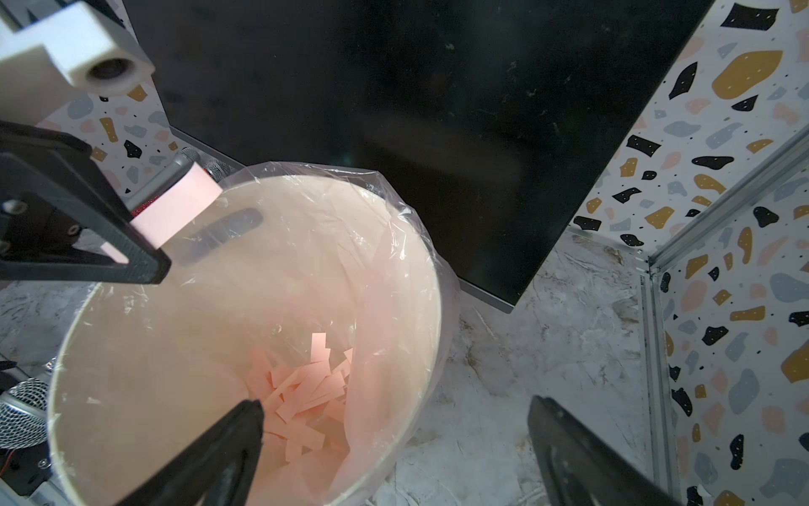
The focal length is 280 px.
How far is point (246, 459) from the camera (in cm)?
8.5
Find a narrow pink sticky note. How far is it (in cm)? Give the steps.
Position in the image: (178, 206)
Edges: (143, 237), (210, 176)
Size in pixels = √((210 - 143)² + (237 - 176)²) = 91 px
Real size ≈ 5.1 cm
Depth = focal length · real size / size in pixels = 280 · 5.1 / 91 = 15.7 cm
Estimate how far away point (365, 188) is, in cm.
27.6
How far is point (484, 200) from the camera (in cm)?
27.0
